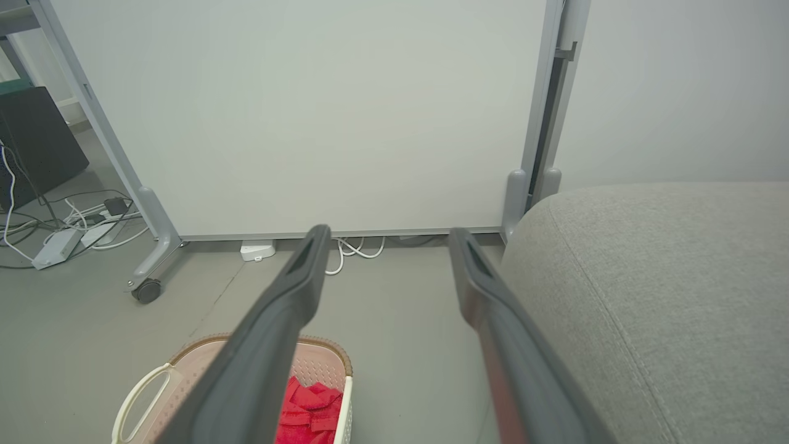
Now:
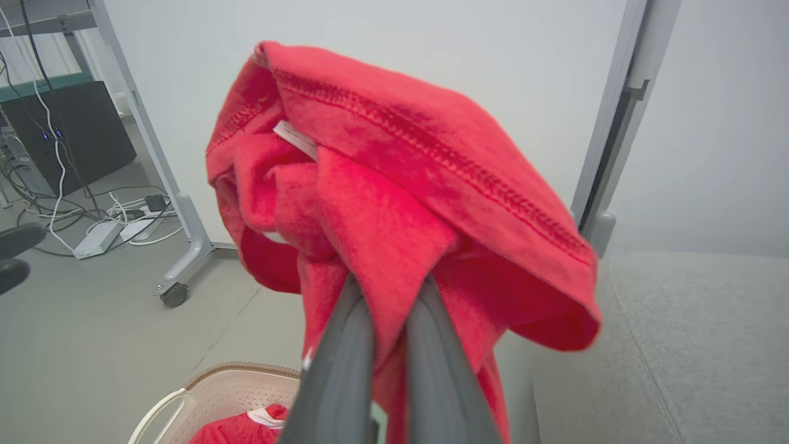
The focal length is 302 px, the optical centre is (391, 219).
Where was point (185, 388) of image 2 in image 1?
[169, 363]
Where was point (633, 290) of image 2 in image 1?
[569, 214]
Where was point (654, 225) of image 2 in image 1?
[596, 176]
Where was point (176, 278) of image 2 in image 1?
[147, 273]
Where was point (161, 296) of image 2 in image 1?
[133, 292]
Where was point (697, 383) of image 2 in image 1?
[619, 272]
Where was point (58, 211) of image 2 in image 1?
[10, 225]
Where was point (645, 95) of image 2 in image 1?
[575, 56]
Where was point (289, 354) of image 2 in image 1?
hidden
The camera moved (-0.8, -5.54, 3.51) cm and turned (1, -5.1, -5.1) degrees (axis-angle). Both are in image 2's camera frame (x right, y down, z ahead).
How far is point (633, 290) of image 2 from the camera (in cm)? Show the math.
Match in image 1: (569, 214)
Lens distortion: small
Without the rotation = (569, 214) rotated by (-1, 5.1, 5.1) degrees = (607, 237)
Disparity in y = 237 − 290 = -53 px
Pixels from centre = 237 − 219 = 18 px
Depth = (focal length × move down − pixels from centre × move ahead) ÷ disparity = (302 × (-5.54) − 18 × 3.51) ÷ (-53) = (-1673.08 − 63.18) ÷ (-53) = -1736.26 ÷ (-53) = 32.8 cm
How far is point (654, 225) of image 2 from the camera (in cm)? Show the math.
Match in image 1: (596, 176)
Lens distortion: too large to triangulate
Depth ≈ 61.7 cm
